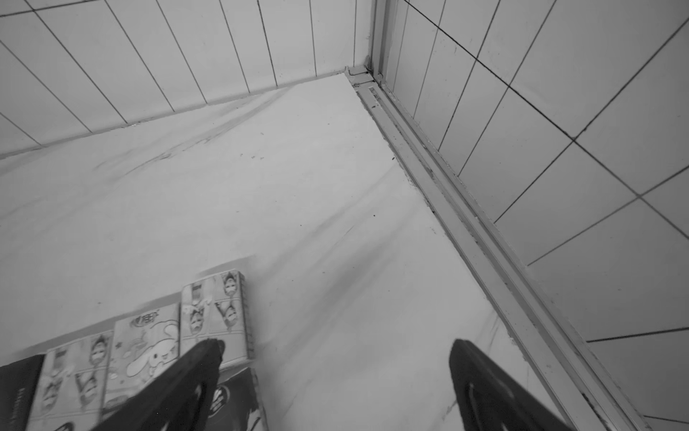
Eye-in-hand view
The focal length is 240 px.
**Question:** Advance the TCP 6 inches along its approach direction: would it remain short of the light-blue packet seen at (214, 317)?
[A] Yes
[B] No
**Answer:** B

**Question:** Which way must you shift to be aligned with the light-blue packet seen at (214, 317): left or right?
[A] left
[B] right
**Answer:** A

